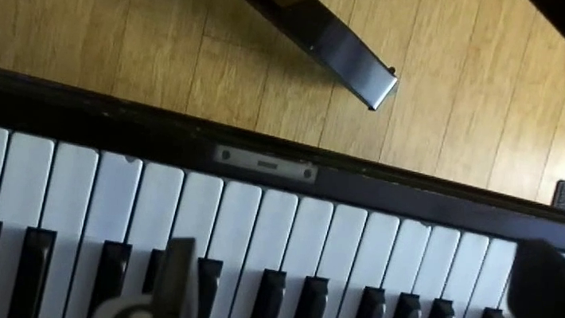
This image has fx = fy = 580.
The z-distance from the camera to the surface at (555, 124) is 132.1 cm.
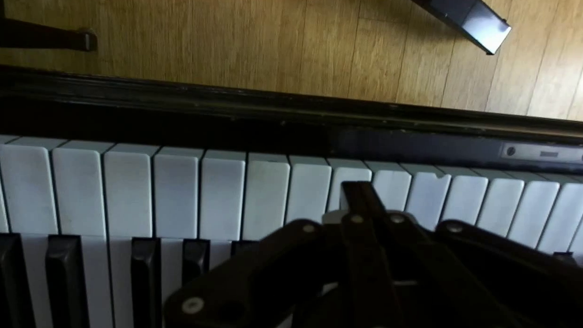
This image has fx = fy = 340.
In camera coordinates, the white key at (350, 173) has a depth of 18.6 cm.
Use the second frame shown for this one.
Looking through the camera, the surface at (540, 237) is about 21.7 cm away.
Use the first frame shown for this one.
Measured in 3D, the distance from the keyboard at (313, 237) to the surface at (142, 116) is 12.4 cm.
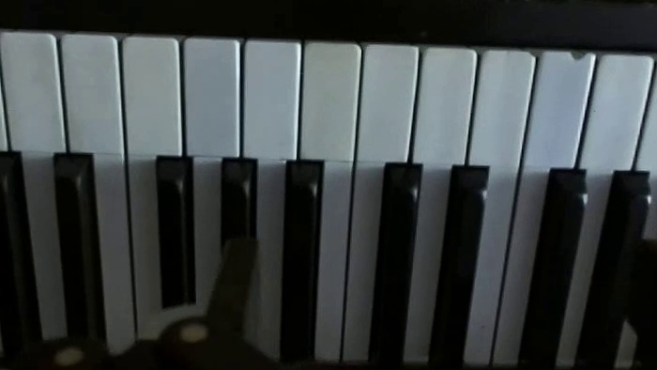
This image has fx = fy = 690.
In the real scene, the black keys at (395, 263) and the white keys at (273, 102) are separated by 8.7 cm, point to point.
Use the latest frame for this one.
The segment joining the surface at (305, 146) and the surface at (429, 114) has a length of 5.2 cm.
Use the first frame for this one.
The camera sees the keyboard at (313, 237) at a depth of 35.4 cm.
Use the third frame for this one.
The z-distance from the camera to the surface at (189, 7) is 27.4 cm.
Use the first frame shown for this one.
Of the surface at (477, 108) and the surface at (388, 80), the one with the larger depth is the surface at (477, 108).
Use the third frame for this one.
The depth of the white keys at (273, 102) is 27.3 cm.
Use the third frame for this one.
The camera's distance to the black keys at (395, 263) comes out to 29.6 cm.
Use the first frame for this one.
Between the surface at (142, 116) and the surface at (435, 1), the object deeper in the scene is the surface at (435, 1).
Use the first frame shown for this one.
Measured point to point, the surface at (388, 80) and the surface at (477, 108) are 29.2 cm apart.
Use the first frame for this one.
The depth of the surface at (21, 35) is 93.3 cm.
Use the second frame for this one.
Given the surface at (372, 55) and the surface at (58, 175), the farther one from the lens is the surface at (372, 55).
